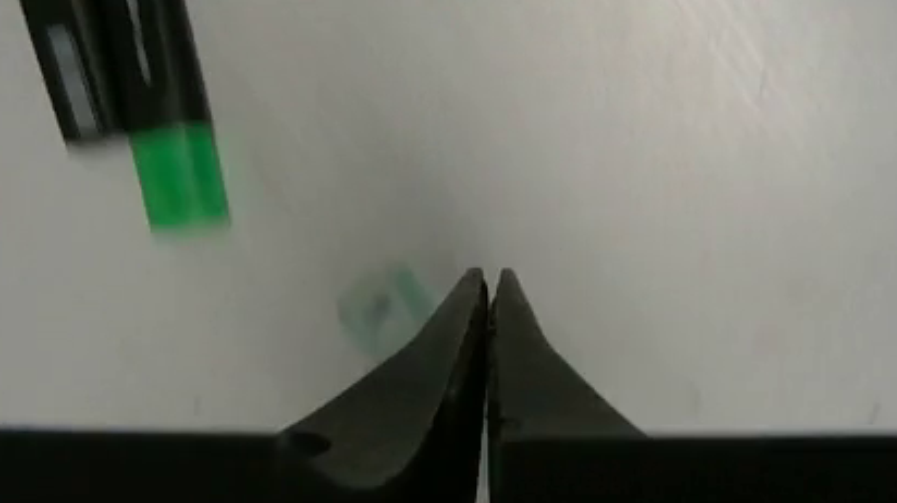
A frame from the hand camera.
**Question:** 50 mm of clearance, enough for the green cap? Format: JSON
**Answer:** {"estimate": true}

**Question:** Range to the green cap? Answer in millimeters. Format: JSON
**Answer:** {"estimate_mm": 280}

